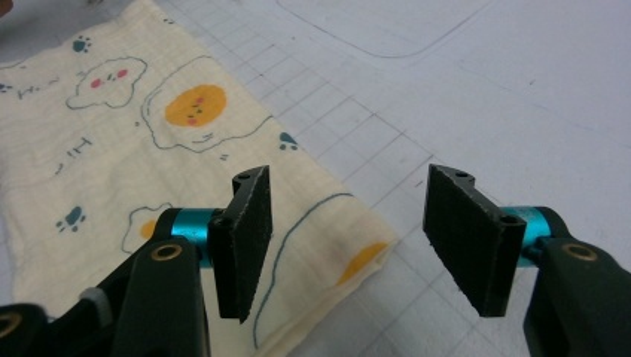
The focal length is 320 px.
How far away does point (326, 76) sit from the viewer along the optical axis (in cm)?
19.6

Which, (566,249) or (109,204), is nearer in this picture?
(566,249)

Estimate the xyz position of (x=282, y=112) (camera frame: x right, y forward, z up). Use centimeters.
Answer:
(-1.9, 18.6, 3.8)

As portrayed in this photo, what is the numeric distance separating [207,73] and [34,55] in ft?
0.577

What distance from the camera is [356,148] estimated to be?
0.536 feet

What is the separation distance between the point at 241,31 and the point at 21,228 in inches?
7.16

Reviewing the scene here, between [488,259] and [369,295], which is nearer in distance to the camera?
[488,259]

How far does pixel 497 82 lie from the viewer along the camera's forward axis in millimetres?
172

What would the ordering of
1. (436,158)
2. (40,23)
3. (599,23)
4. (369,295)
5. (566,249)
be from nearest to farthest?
(566,249), (369,295), (436,158), (599,23), (40,23)

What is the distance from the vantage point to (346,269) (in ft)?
0.428

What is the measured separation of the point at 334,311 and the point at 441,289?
0.041 metres

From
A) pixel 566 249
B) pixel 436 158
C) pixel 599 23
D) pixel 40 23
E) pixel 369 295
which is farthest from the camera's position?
pixel 40 23

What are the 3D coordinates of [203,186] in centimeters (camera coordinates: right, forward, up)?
(-5.7, 16.5, -0.4)

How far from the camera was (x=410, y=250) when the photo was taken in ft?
0.429

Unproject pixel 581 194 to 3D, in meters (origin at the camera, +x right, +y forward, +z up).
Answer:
(0.110, 0.133, -0.007)

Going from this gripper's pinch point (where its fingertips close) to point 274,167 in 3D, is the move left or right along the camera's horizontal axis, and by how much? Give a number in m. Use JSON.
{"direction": "left", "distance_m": 0.029}

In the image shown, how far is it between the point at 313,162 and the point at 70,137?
0.533ft

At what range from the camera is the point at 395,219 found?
0.139 m

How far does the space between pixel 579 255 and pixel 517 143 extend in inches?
4.05

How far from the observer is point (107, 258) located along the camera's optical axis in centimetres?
15.2

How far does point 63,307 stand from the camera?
0.138 m

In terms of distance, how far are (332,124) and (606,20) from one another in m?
0.170

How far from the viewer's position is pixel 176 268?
60mm

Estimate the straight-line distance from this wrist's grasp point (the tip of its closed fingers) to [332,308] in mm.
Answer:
45

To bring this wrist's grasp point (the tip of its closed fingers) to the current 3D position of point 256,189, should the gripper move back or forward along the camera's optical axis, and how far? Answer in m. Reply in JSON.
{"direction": "back", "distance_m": 0.022}

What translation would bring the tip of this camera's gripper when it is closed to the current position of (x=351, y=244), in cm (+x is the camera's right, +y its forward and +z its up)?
(0.7, 2.3, -2.1)

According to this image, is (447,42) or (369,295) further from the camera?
(447,42)
